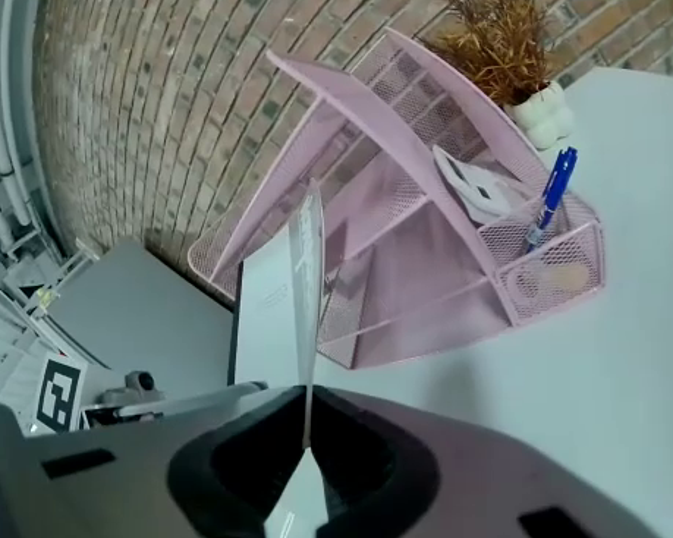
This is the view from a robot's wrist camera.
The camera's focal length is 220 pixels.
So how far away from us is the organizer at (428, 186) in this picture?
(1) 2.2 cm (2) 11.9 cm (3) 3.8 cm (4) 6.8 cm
(2)
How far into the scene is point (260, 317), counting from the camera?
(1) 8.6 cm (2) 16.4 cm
(2)
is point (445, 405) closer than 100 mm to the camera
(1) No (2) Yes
(1)
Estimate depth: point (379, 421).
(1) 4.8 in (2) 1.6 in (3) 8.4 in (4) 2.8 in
(4)
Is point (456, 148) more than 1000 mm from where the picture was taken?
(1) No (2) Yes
(1)
